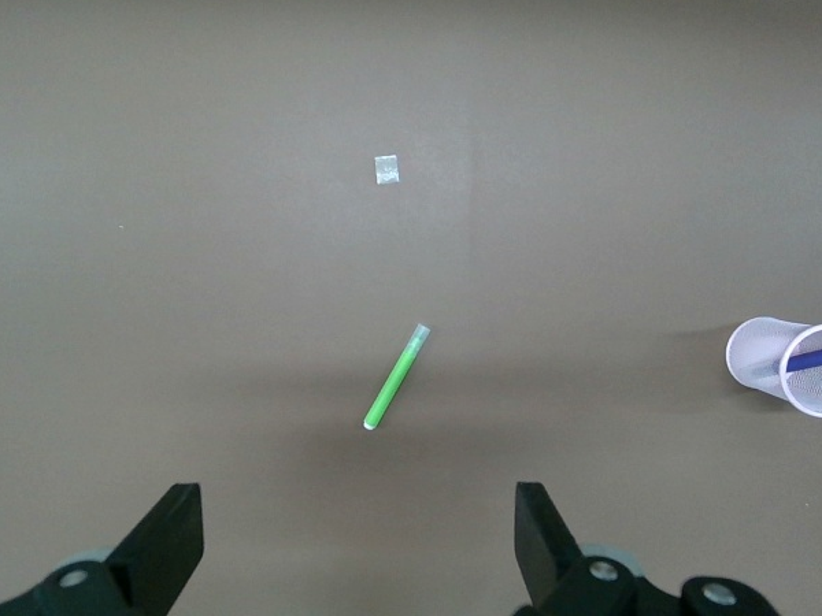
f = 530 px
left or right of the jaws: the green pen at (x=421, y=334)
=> Right
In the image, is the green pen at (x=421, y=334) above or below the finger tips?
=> Above
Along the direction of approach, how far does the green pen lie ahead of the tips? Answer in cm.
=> 41.9 centimeters
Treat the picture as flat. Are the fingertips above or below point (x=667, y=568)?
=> Above
